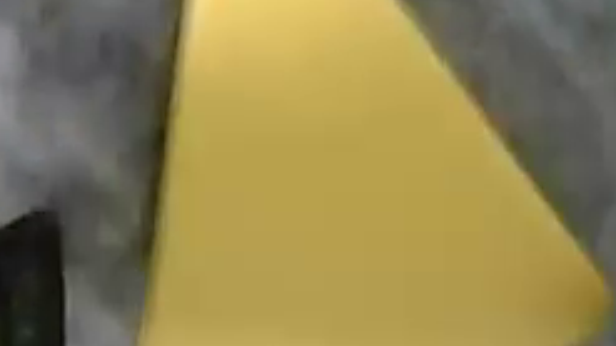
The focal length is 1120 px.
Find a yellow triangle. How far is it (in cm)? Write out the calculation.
Pixel: (325, 225)
Endpoints: (157, 193), (585, 250)
Apparent span = sqrt((585 - 157)**2 + (250 - 193)**2) = 432 px
Real span ~ 4.2 cm
Distance = focal length * real span / apparent span = 1120 * 4.2 / 432 = 10.9 cm
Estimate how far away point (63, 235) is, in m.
0.119
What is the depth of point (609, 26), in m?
0.112
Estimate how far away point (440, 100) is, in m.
0.104
